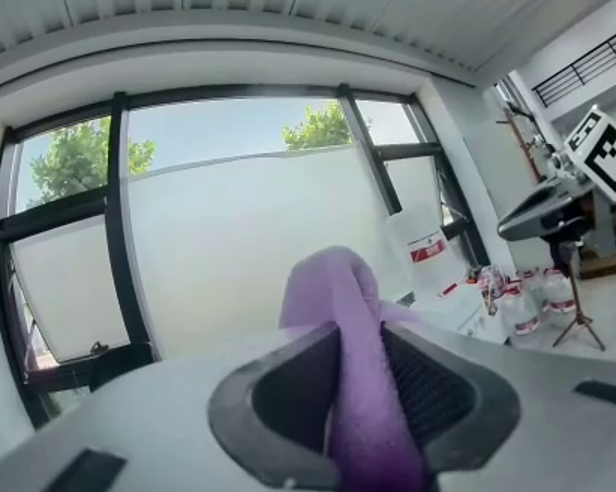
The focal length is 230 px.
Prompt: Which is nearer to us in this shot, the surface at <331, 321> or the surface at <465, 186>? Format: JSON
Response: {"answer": "surface at <331, 321>"}

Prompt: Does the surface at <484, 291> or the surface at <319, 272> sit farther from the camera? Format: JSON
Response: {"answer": "surface at <484, 291>"}

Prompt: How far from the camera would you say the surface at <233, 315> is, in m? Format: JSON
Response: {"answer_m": 1.27}

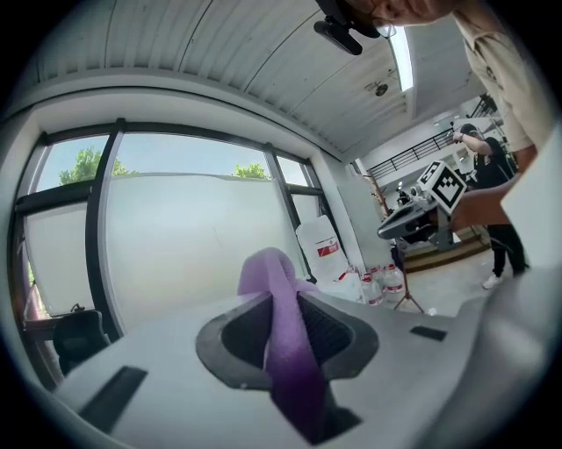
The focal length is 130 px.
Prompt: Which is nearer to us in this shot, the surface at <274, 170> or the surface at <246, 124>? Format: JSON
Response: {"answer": "surface at <246, 124>"}

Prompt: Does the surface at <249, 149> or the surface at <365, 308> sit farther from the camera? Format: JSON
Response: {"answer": "surface at <249, 149>"}

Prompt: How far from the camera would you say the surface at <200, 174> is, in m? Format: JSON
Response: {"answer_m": 1.02}

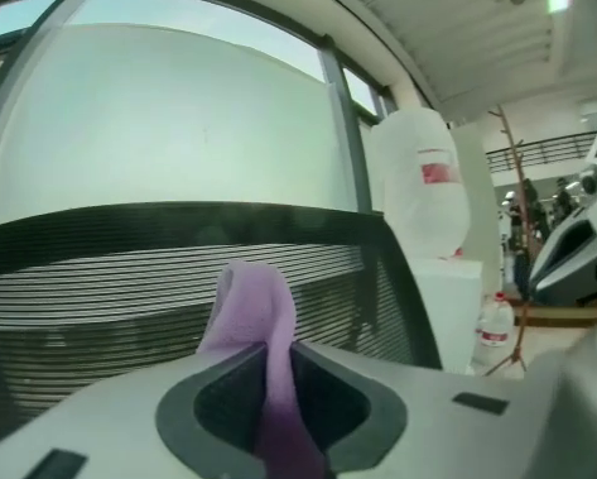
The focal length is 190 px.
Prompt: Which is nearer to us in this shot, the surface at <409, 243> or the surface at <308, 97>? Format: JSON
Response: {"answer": "surface at <409, 243>"}

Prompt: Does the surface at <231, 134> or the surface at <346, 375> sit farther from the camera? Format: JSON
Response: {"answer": "surface at <231, 134>"}

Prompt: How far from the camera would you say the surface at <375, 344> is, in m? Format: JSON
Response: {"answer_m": 0.17}

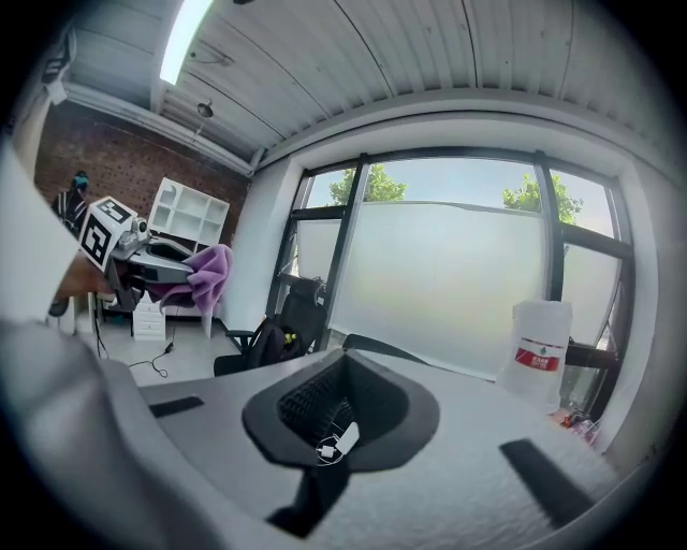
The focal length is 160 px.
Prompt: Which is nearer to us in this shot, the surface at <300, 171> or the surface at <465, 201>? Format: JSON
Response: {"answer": "surface at <465, 201>"}

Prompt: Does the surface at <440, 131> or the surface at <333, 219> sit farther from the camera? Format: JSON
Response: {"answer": "surface at <333, 219>"}

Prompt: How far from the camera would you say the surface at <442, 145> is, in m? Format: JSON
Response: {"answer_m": 1.15}

